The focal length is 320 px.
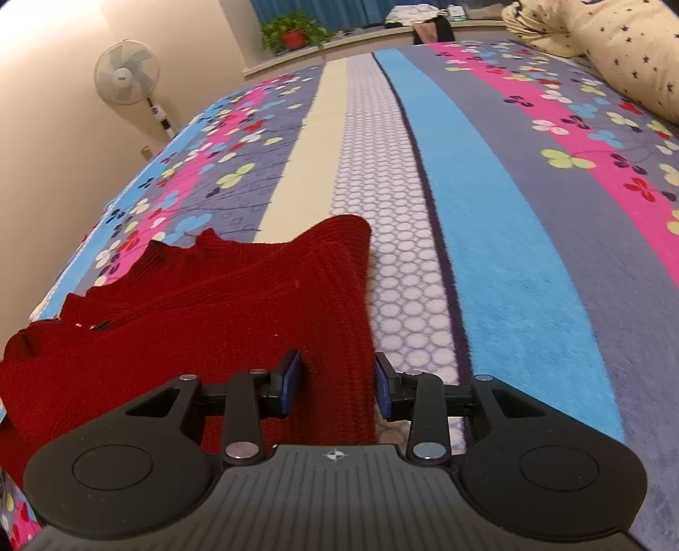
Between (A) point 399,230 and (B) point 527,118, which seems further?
(B) point 527,118

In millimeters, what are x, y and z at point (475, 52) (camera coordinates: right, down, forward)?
(483, -808, 819)

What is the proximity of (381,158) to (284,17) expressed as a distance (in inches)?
76.66

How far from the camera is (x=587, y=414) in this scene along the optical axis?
14.2cm

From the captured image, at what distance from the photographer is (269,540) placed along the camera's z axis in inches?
1.38

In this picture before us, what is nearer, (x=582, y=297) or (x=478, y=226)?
(x=582, y=297)

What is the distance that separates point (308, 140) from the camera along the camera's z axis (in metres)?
0.534

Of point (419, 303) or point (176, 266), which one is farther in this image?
point (176, 266)

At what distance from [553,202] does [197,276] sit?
37.5 centimetres

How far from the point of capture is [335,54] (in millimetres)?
1539

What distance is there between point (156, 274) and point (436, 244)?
0.321 meters

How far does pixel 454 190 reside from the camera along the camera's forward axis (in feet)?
1.062

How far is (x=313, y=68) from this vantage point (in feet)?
3.692

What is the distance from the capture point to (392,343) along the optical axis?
0.221 m

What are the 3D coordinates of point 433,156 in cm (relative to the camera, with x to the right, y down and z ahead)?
(12.6, -16.8, 38.4)

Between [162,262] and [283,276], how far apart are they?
231 millimetres

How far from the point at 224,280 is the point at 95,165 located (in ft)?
5.944

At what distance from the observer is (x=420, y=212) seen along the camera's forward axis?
31.2 centimetres

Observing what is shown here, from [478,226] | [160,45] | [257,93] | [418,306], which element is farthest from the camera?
[160,45]

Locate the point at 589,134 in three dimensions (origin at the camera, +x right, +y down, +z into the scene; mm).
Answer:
(410, -242, 353)

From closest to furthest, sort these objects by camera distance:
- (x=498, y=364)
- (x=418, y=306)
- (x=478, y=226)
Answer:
(x=498, y=364)
(x=418, y=306)
(x=478, y=226)

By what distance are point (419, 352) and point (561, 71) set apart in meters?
0.937

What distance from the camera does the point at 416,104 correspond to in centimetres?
53.7
